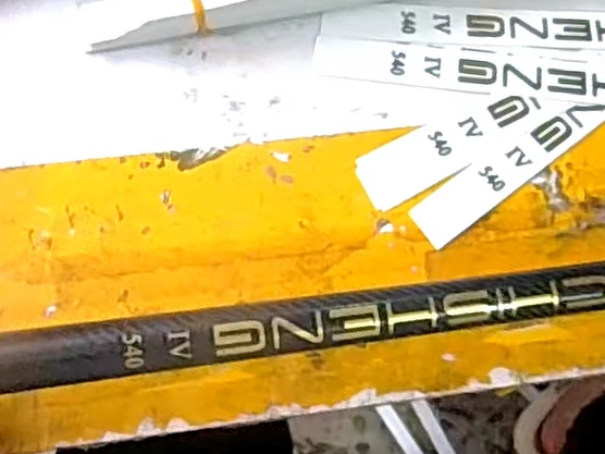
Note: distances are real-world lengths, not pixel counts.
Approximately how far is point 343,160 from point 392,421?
28.93 inches

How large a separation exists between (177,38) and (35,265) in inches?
4.51

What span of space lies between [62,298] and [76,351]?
46 millimetres

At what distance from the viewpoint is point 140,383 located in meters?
0.27

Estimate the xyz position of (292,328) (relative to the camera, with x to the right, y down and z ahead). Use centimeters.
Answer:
(-0.4, 3.4, 24.4)

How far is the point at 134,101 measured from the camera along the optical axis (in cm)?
30.2

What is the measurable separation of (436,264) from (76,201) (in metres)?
0.15

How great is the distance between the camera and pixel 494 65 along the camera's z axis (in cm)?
31.0

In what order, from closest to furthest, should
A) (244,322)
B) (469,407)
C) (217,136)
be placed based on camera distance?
(244,322) < (217,136) < (469,407)

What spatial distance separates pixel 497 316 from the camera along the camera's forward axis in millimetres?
249

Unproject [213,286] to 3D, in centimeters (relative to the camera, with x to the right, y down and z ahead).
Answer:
(-3.5, 2.3, 28.3)

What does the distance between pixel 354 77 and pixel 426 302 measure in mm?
111

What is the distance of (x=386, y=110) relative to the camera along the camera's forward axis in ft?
1.00

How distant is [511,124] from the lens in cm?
30.4

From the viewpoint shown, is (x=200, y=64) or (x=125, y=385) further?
(x=200, y=64)

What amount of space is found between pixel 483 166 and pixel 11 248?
19.8 cm

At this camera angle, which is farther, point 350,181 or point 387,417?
point 387,417

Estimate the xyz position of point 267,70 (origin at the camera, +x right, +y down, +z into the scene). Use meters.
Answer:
(-0.016, -0.070, 0.308)

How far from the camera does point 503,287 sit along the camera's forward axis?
0.826 ft

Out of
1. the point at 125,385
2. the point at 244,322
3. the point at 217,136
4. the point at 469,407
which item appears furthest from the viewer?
the point at 469,407

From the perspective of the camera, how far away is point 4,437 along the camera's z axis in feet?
0.87

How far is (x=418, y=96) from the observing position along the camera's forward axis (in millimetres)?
306

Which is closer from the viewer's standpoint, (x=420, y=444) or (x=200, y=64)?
(x=200, y=64)
